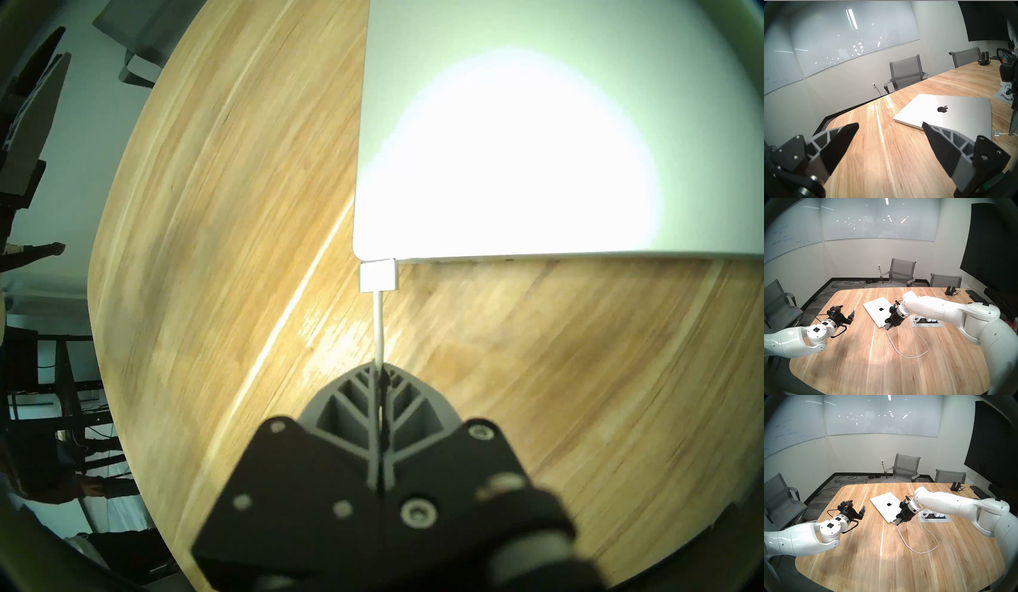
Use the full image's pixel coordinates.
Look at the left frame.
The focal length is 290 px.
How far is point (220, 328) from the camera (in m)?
0.222
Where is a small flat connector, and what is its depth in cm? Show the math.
Position in the image: (379, 276)
Edges: (377, 260), (379, 291)
Span in the image = sqrt((379 - 377)**2 + (291 - 260)**2) = 31 px
Real span ~ 1.3 cm
Depth = focal length * real span / span in the image = 290 * 1.3 / 31 = 12.2 cm
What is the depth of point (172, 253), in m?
0.274
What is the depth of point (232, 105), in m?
0.247
